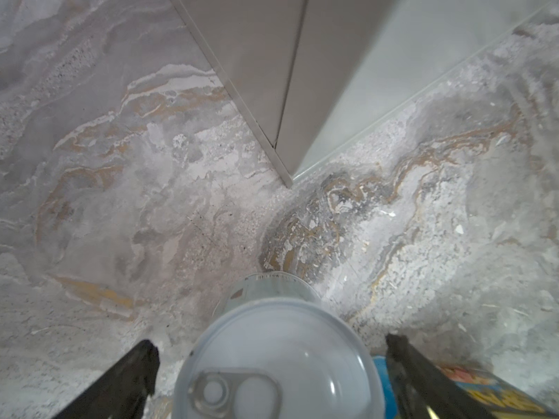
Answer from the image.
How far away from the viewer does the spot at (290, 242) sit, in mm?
149 mm
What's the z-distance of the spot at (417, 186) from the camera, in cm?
16 cm
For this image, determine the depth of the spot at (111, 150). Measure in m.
0.14 m
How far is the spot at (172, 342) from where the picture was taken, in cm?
14 cm
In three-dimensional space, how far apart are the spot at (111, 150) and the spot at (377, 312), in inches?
8 in
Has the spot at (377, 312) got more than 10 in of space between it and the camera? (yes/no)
no
